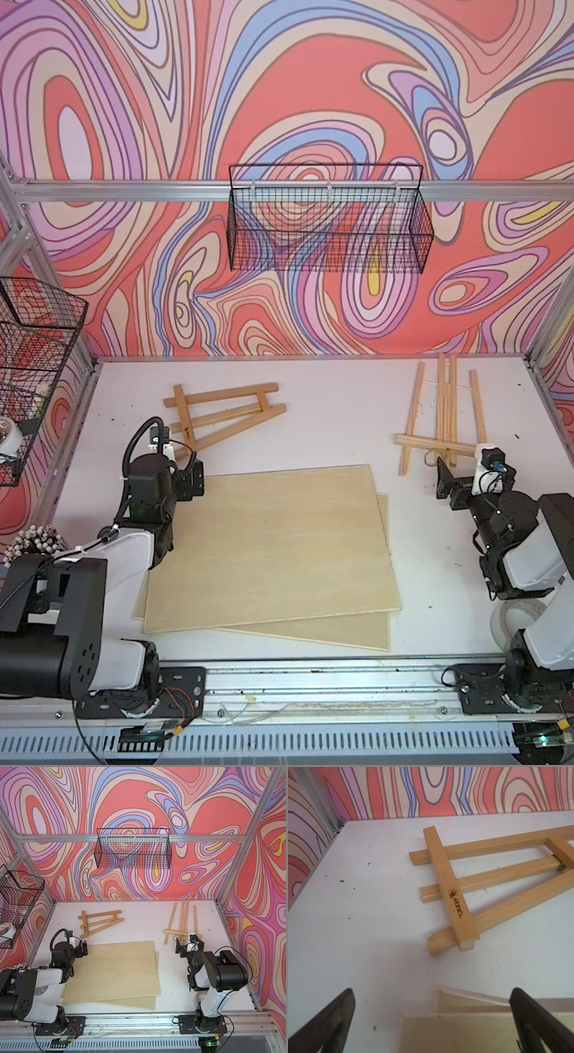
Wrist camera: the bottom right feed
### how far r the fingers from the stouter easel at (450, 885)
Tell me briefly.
12.3 centimeters away.

